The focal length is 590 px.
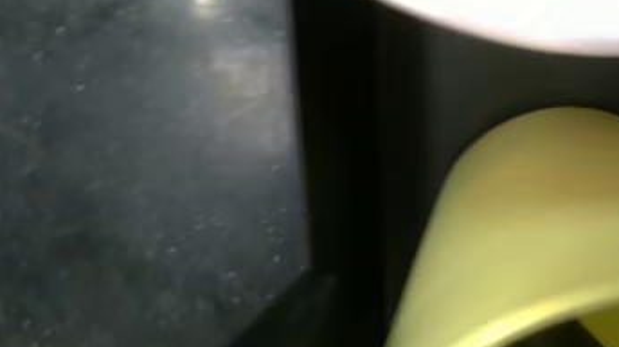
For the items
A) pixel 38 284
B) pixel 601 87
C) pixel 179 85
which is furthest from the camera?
pixel 38 284

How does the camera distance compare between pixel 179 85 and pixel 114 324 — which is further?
pixel 114 324

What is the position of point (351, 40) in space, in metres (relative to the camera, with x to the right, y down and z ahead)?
(0.009, -0.029, 0.126)

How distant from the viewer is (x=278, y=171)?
0.148 m

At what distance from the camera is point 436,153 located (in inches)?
5.29

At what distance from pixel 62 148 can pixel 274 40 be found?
6.2cm

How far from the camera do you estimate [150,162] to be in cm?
15.3

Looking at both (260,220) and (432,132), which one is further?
(260,220)

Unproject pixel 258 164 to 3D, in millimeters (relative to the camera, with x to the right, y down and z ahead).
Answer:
(-12, -2, 148)

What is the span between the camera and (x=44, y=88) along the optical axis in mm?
150

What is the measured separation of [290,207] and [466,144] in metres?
0.048

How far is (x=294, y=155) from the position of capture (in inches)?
5.78

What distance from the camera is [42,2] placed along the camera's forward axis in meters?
0.142

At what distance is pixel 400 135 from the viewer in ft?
0.440

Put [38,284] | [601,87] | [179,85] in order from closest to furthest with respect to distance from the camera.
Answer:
[601,87], [179,85], [38,284]

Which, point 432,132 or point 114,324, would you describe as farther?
point 114,324

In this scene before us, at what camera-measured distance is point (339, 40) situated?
12.6cm

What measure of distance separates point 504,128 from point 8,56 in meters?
0.119

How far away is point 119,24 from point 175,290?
0.234 ft

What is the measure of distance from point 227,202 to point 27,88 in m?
0.055

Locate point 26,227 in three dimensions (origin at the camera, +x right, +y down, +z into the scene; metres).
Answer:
(-0.074, 0.014, 0.166)

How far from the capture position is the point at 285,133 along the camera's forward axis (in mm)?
145

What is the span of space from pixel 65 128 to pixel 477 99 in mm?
101
